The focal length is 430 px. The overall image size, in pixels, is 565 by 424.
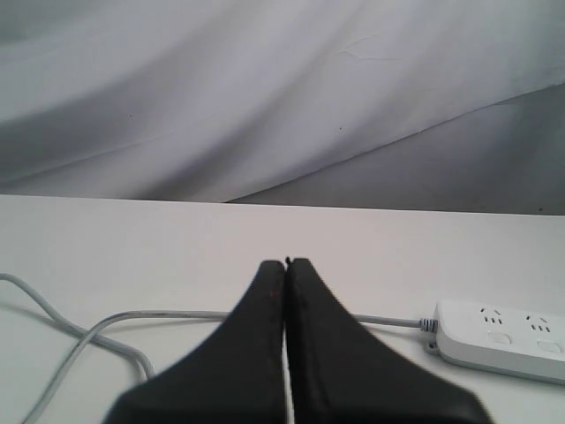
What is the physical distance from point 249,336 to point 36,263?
1.774ft

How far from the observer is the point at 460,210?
103.1cm

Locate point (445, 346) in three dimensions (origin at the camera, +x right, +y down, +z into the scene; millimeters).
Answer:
(151, 142, 404)

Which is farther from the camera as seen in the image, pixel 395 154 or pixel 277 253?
pixel 395 154

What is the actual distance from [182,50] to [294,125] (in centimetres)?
27.0

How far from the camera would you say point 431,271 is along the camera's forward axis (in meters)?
0.549

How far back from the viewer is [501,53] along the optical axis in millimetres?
905

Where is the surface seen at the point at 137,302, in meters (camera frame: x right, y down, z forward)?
(-0.154, 0.118, 0.468)

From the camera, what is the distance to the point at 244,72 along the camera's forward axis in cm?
86.5

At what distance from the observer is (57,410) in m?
0.342

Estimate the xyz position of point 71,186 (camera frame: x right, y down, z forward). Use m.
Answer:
(-0.424, -0.012, 0.885)

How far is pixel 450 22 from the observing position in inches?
34.81

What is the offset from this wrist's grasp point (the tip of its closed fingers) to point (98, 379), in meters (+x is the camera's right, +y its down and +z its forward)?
(-0.156, 0.126, 0.252)

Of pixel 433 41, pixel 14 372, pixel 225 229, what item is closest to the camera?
pixel 14 372

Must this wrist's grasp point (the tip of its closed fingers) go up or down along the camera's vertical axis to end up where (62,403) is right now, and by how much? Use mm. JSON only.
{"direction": "down", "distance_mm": 135}

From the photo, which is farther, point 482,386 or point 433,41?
point 433,41

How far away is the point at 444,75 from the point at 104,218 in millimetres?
723

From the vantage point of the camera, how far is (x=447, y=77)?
922mm

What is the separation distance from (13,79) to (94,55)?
15.3 centimetres

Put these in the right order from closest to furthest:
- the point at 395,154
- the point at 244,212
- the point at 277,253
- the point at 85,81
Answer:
the point at 277,253 → the point at 244,212 → the point at 85,81 → the point at 395,154

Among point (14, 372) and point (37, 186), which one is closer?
point (14, 372)

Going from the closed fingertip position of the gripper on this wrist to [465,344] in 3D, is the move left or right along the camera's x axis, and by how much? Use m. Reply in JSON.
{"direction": "right", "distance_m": 0.164}

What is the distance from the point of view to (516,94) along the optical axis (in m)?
0.935

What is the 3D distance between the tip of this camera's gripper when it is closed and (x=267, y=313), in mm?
35

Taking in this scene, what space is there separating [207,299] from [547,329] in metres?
0.340

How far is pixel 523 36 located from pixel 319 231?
24.79 inches

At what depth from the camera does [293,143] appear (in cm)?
94.4
